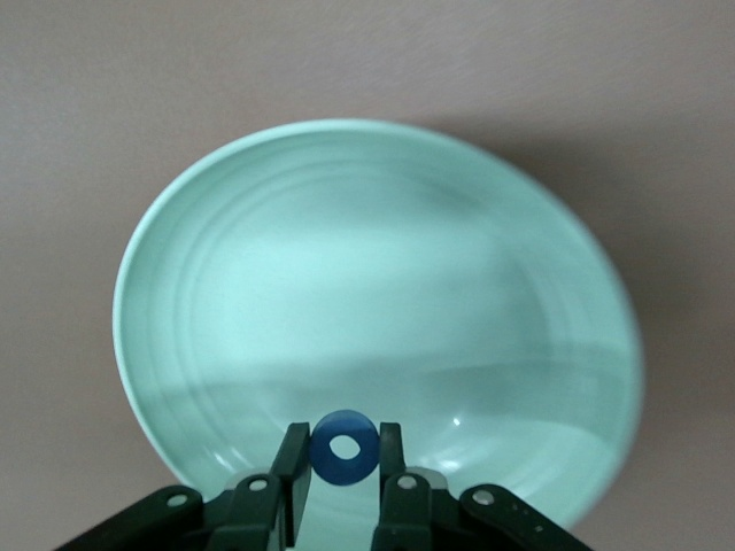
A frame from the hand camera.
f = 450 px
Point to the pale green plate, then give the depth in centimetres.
(379, 286), 17.3 centimeters
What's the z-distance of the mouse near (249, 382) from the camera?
This image doesn't seem to have a mouse in it.
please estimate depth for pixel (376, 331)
18.0 centimeters
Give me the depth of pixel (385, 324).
17.8 centimeters
